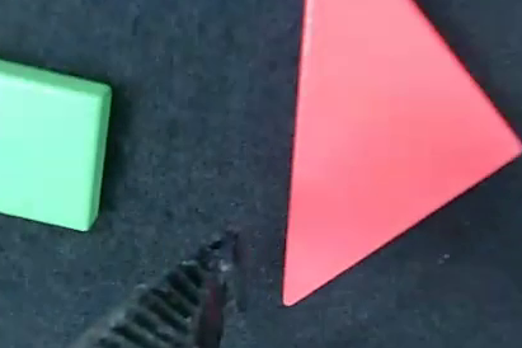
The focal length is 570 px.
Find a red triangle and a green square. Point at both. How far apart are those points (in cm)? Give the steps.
Red triangle: at (382, 114), depth ≈ 12.6 cm
Green square: at (20, 133), depth ≈ 13.0 cm
Gap in the image plane ≈ 8.1 cm
Depth gap = 13.0 - 12.6 = 0.4 cm
Total distance = √(gap in the image plane² + depth gap²) = √(8.1² + 0.4²) = 8.1 cm
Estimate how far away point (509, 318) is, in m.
0.158
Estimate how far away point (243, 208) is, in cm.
14.5
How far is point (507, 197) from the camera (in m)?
0.141
